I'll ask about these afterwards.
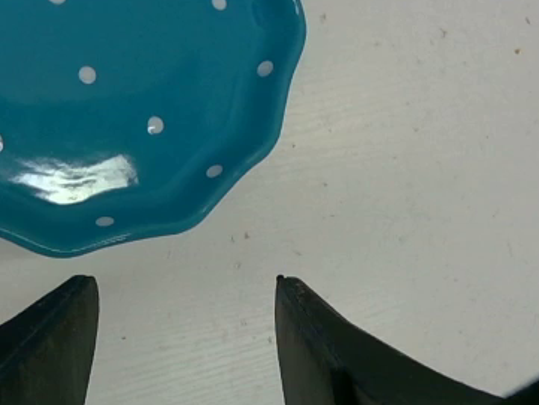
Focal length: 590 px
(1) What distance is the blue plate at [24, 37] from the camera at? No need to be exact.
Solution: 207mm
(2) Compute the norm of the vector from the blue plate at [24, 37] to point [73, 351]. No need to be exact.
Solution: 135mm
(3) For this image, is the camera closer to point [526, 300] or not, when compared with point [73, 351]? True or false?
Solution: false
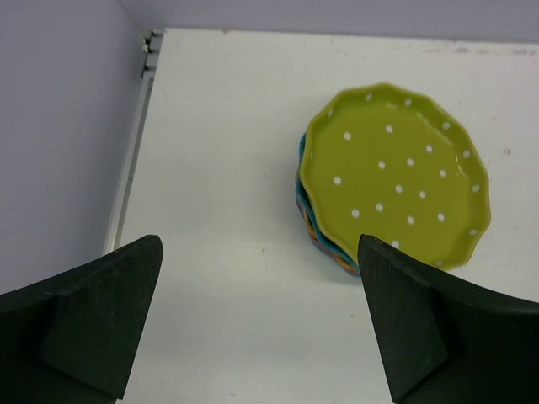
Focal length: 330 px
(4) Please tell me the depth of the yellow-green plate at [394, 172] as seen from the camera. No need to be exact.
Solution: 308mm
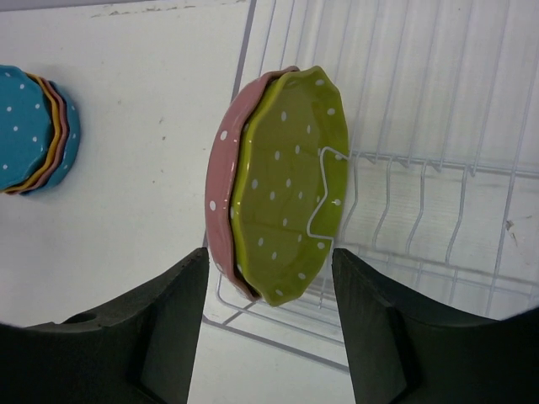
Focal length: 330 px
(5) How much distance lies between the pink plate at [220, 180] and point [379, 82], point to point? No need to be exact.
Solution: 250mm
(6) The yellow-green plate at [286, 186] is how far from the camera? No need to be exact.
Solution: 265mm
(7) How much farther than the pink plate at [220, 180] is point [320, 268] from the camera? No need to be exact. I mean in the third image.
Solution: 135mm
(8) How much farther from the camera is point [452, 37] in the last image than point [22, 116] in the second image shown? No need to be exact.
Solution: 46mm
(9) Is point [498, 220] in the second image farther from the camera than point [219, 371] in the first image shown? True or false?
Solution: true
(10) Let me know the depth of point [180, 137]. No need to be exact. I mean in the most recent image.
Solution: 458mm
